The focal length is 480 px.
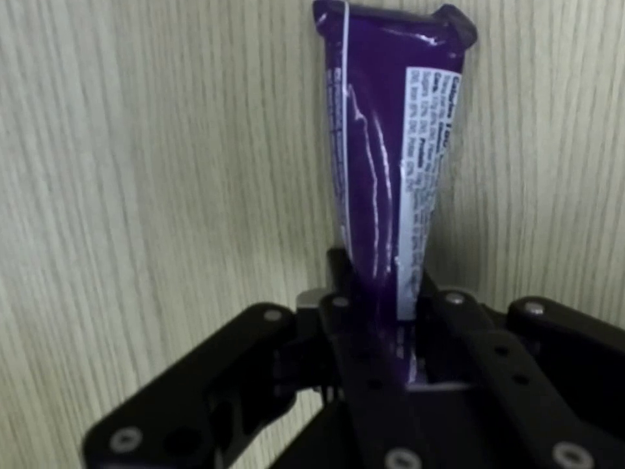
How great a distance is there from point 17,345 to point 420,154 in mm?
161

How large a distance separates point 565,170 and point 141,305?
157 millimetres

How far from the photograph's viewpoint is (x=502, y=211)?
0.17 m

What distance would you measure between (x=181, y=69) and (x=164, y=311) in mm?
86

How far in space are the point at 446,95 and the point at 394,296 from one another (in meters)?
0.06

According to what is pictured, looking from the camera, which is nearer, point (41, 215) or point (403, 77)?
point (403, 77)

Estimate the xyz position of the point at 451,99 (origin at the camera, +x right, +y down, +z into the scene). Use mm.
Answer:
(35, -34, 123)

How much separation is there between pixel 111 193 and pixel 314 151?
0.07 metres

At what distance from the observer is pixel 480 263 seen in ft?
0.58

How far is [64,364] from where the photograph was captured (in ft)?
0.58

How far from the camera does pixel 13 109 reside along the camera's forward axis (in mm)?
149

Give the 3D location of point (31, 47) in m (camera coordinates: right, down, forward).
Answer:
(-0.088, -0.058, 0.144)

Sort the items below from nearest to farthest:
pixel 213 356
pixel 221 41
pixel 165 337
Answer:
pixel 213 356
pixel 221 41
pixel 165 337

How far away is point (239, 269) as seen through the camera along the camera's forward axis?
171mm

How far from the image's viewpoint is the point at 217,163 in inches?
6.26

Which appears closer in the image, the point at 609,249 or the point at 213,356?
the point at 213,356

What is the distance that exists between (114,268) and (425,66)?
0.401 feet

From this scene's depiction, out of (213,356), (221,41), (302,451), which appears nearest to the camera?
(302,451)

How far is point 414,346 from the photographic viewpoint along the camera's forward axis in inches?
5.63

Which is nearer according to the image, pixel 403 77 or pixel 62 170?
pixel 403 77

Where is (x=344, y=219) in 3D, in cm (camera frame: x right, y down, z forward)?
(0.9, -0.4, 13.4)

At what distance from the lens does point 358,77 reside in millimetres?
119

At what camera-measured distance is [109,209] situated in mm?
161
